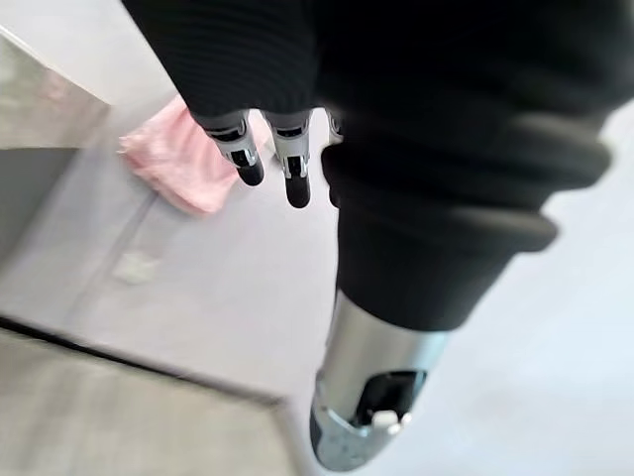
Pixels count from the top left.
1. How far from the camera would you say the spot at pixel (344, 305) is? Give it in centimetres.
10.5 centimetres
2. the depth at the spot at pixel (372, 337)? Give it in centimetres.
10.2 centimetres
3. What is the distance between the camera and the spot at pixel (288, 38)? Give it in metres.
0.052 metres
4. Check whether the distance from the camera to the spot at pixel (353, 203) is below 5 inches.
yep
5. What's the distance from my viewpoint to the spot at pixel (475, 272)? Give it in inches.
2.5 inches
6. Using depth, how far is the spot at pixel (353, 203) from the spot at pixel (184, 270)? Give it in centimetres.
101.9 centimetres
